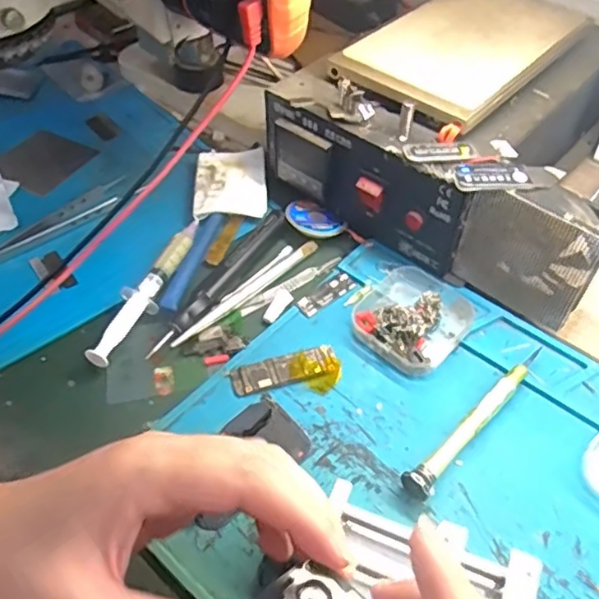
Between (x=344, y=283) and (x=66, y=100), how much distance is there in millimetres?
324

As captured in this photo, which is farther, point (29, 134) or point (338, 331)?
point (29, 134)

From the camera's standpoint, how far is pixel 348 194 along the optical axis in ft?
1.391

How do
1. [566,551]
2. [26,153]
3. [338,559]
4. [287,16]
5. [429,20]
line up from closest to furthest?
[338,559] → [566,551] → [287,16] → [429,20] → [26,153]

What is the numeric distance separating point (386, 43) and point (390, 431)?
0.271m

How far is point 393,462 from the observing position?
0.333m

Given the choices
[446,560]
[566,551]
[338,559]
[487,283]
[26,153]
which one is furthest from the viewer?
[26,153]

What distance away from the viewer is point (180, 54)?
0.502 metres

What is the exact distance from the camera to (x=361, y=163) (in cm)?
40.0

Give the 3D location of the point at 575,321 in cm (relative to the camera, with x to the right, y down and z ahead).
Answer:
(18.3, 1.5, 39.9)

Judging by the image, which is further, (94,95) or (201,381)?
(94,95)

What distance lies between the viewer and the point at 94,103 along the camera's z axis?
0.555 metres

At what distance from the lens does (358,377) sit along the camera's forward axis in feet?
1.202

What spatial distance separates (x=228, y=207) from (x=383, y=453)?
8.52 inches

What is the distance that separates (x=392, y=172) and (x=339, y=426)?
0.536 ft

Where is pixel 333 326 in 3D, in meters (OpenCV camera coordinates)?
(0.022, 0.017, 0.394)

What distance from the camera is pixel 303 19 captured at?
1.137 ft

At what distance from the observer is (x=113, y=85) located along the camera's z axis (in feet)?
1.882

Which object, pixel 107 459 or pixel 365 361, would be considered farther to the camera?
pixel 365 361

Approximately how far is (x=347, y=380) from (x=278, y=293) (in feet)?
0.269

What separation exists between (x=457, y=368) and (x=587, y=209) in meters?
0.119

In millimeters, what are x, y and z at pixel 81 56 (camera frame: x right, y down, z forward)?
(-218, -244, 611)

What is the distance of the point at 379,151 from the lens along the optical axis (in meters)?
0.389
